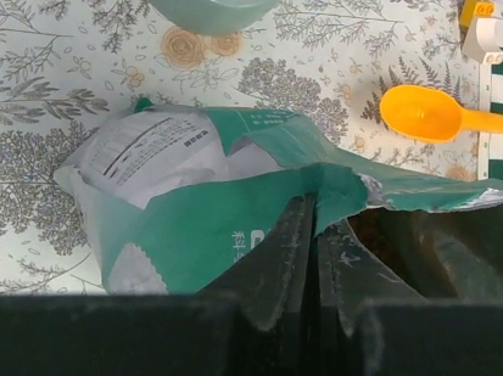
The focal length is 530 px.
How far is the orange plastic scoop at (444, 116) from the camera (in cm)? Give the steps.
Real size: about 5.6 cm
Endpoints: (436, 143), (451, 96)
Size in pixels = sqrt((451 - 436)^2 + (143 - 96)^2) = 49 px
Distance = focal length * real size / size in pixels = 530 * 5.6 / 49 = 60.6 cm
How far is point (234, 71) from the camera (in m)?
0.498
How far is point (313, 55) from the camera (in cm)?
54.3
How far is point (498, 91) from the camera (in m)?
0.688
